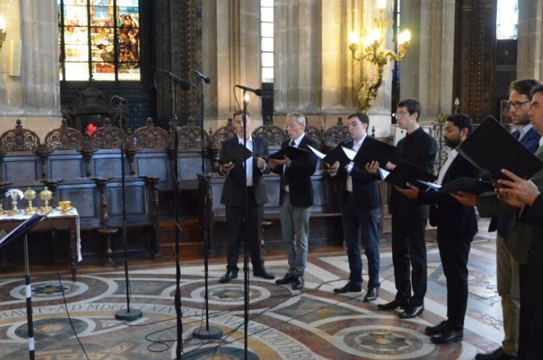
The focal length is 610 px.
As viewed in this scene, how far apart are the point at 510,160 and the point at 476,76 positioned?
76.5 feet

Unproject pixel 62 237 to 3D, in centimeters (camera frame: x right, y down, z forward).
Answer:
(-288, 80, 826)

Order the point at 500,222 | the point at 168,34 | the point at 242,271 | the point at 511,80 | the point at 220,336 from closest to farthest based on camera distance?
the point at 500,222 < the point at 220,336 < the point at 242,271 < the point at 168,34 < the point at 511,80

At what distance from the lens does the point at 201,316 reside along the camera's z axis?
5973 millimetres

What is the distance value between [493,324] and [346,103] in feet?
23.0

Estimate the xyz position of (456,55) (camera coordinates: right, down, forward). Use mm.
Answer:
(7427, -4987, 25071)

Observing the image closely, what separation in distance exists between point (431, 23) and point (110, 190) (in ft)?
41.4

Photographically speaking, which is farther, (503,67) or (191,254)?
(503,67)

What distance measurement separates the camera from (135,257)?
868 centimetres

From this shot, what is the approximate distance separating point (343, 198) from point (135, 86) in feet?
55.0

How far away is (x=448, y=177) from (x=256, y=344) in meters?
2.14

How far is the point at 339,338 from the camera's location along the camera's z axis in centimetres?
532

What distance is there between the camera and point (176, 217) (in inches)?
156

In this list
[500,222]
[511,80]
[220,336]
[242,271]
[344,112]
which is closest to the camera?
[500,222]

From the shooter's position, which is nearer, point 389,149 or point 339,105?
point 389,149

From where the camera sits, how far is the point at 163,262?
328 inches

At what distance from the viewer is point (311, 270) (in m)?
7.92

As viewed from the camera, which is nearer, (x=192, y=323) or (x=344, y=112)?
(x=192, y=323)

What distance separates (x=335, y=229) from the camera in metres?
9.71

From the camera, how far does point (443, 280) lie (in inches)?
291

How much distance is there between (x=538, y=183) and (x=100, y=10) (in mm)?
20506

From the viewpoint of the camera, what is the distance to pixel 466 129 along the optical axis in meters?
5.17

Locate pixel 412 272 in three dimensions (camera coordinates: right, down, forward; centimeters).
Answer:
(136, 90, 595)
